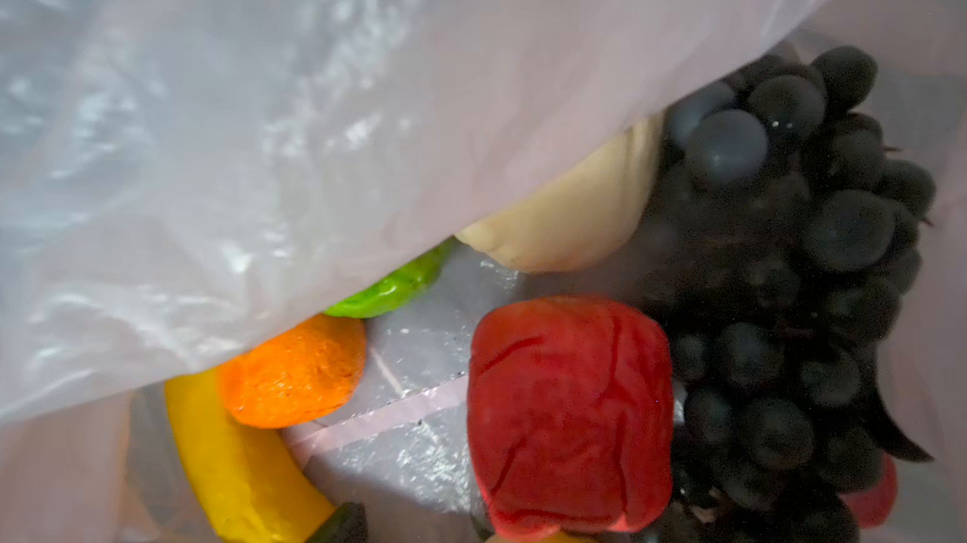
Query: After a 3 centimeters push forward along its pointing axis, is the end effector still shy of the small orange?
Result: yes
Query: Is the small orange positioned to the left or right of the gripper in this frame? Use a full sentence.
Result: The side of the gripper that the small orange is on is the left.
